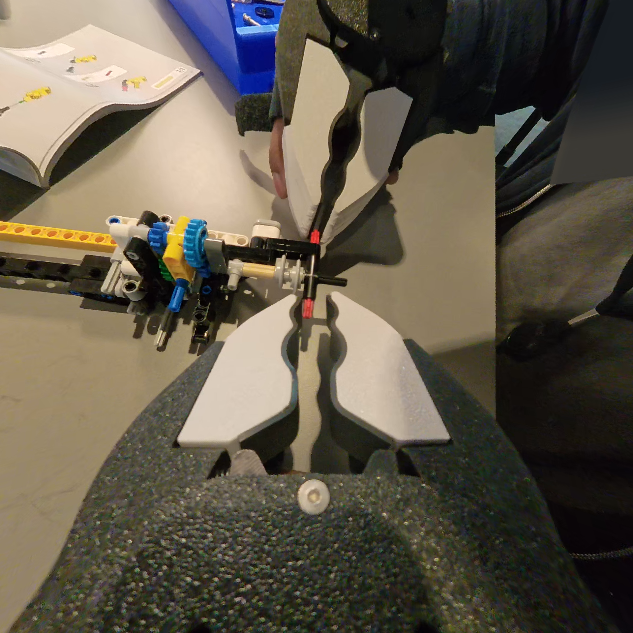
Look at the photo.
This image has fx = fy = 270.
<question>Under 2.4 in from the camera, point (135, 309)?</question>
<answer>no</answer>
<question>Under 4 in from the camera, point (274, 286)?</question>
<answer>no</answer>
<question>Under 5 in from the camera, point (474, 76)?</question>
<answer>no</answer>
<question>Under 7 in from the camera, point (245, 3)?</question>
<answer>no</answer>
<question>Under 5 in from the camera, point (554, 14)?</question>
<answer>no</answer>
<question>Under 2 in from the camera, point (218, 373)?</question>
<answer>no</answer>
